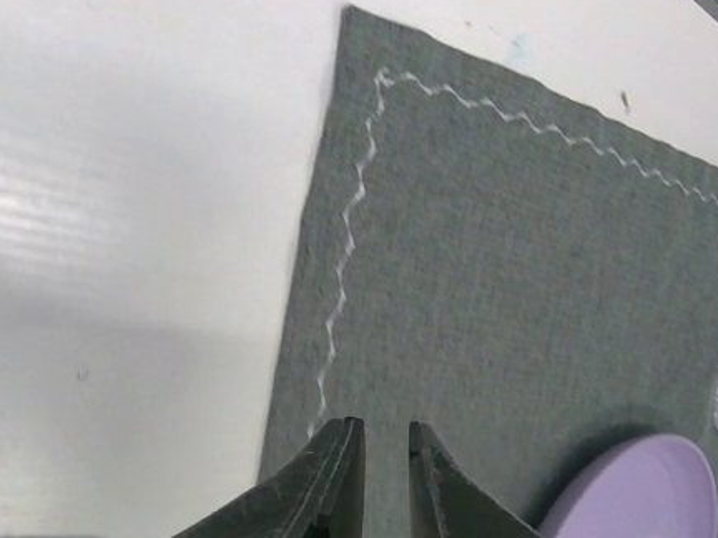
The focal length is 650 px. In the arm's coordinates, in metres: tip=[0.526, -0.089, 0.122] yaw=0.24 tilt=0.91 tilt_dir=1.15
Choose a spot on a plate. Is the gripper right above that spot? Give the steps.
Plate: at (639, 492)
Going straight down, the gripper lands at: (207, 351)
Offset right in the image ≈ 0.276 m
Offset up in the image ≈ -0.127 m
Image right, in the arm's axes = (cos(yaw), sin(yaw)) = (cos(0.24), sin(0.24)) = (0.971, 0.238)
Image up, in the arm's axes = (-sin(yaw), cos(yaw)) = (-0.238, 0.971)
Move = offset right × image right + offset up × image up = 0.276 × (0.971, 0.238) + (-0.127) × (-0.238, 0.971) = (0.298, -0.058) m
Goal = tip + move = (0.526, -0.089) + (0.298, -0.058) = (0.824, -0.147) m
Length of the move = √(0.298² + (-0.058)²) = 0.304 m
Lined up (within 0.02 m)? 0.304 ≥ 0.02, so no
